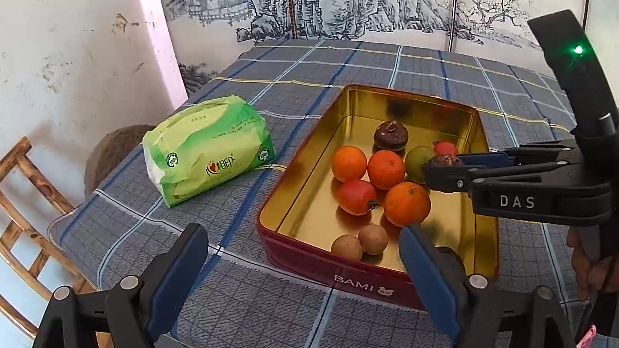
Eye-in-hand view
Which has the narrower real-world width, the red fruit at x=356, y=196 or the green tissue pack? red fruit
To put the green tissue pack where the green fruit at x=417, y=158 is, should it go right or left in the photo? right
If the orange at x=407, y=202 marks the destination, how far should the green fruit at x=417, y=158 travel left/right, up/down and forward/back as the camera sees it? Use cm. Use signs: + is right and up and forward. -2.5, -3.5, -3.9
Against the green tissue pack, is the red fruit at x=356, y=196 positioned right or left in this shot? right
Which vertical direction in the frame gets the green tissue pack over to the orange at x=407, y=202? down
